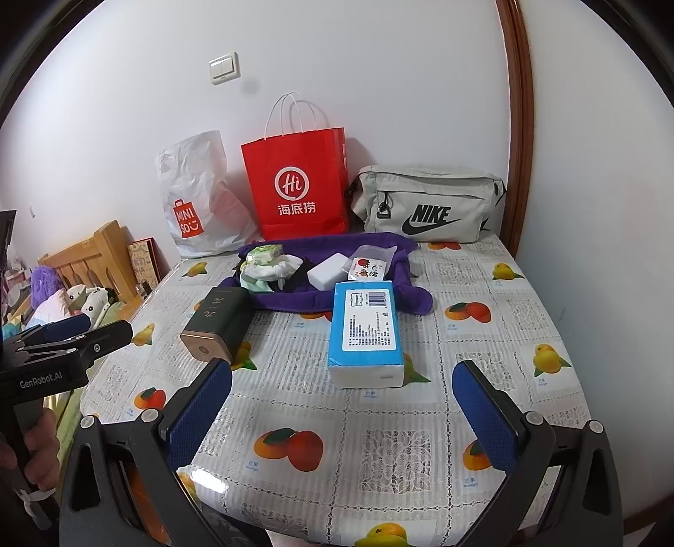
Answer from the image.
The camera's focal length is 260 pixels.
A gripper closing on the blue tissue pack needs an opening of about 0.086 meters.
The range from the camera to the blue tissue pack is 0.297 meters.
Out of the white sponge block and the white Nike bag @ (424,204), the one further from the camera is the white Nike bag.
